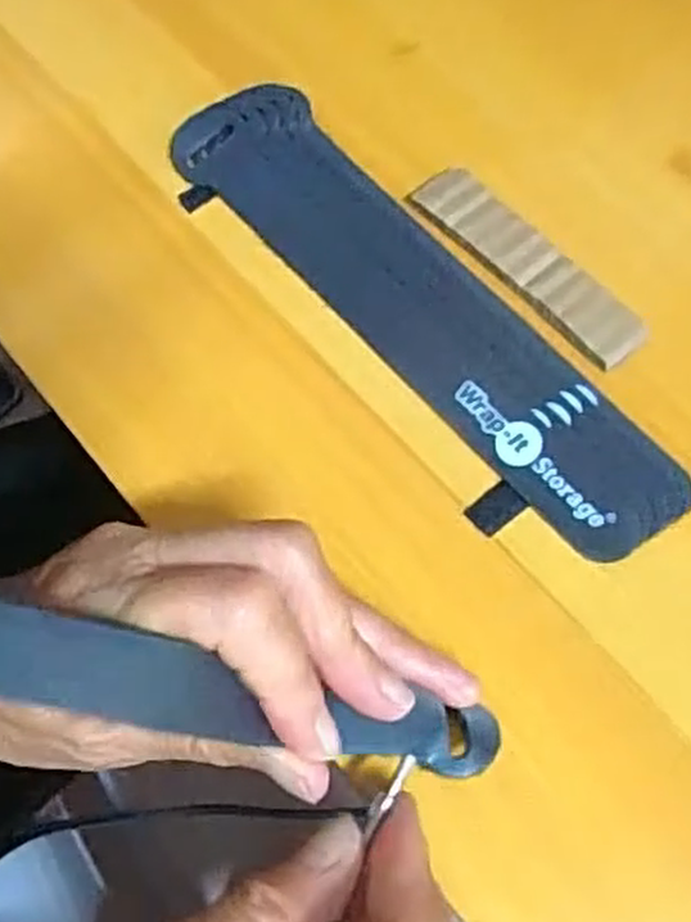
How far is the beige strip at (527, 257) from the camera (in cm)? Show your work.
Endpoints: (429, 177), (631, 352)
Physical size ≈ 8.6 cm
Size in pixels = sqrt((631 - 429)^2 + (352 - 177)^2) = 267 px
Focal length ≈ 920 px
Distance = focal length * physical size / size in pixels = 920 * 8.6 / 267 = 29.6 cm
